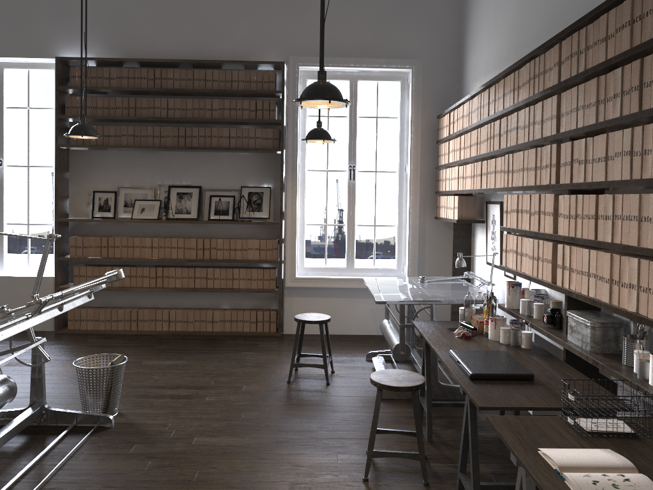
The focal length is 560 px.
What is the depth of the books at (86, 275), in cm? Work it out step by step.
Opposite edges: (83, 265), (83, 283)
True size ≈ 20.8 cm
Size in the image = 283 - 265 = 18 px
Distance = focal length × true size / size in the image = 560 × 20.8 / 18 = 647.1 cm
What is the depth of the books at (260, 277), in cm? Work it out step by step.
Opposite edges: (260, 268), (260, 289)
True size ≈ 23.9 cm
Size in the image = 289 - 268 = 21 px
Distance = focal length × true size / size in the image = 560 × 23.9 / 21 = 637.3 cm
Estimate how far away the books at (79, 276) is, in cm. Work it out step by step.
Opposite edges: (75, 266), (76, 285)
True size ≈ 22.0 cm
Size in the image = √((76 - 75)² + (285 - 266)²) = 19 px
Distance = focal length × true size / size in the image = 560 × 22.0 / 19 = 648.4 cm
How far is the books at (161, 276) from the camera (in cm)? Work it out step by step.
Opposite edges: (162, 267), (162, 287)
True size ≈ 22.4 cm
Size in the image = 287 - 267 = 20 px
Distance = focal length × true size / size in the image = 560 × 22.4 / 20 = 627.2 cm
